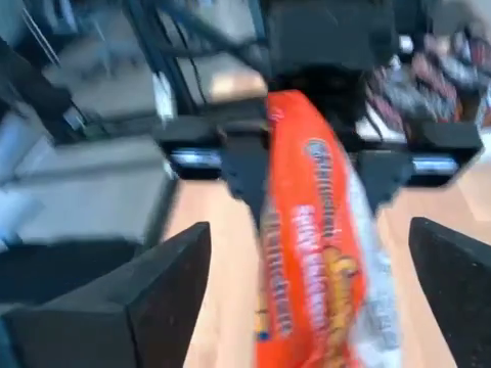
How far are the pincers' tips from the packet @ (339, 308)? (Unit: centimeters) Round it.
approx 2 centimeters
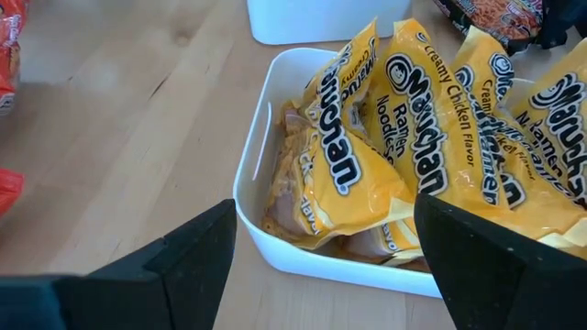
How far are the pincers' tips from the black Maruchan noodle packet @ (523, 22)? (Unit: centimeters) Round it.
approx 39 centimeters
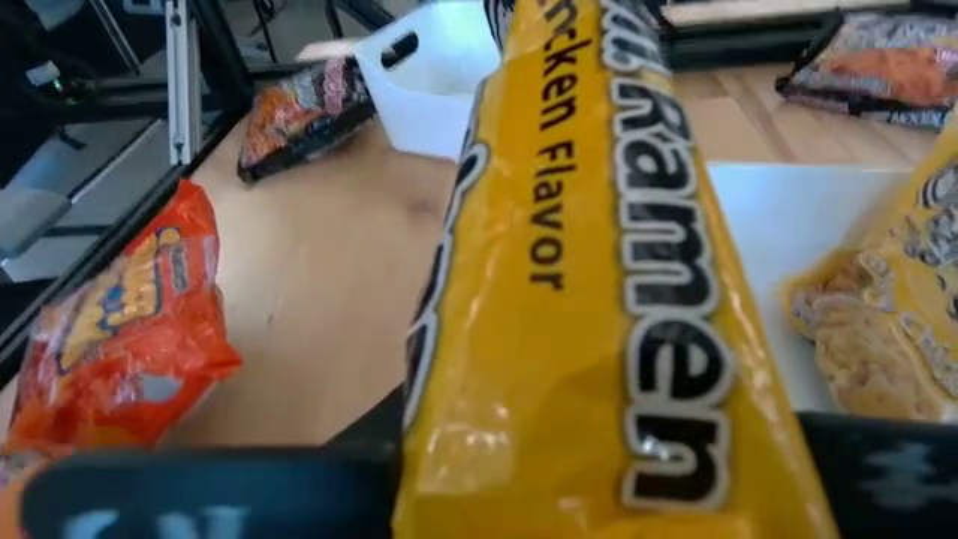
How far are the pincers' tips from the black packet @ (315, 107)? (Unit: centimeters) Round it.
approx 36 centimeters
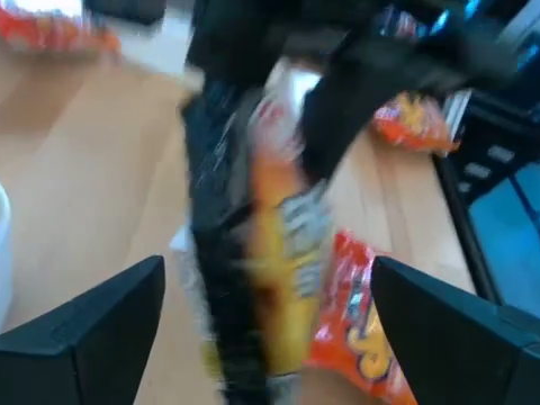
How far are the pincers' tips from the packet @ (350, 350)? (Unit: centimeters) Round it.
approx 15 centimeters
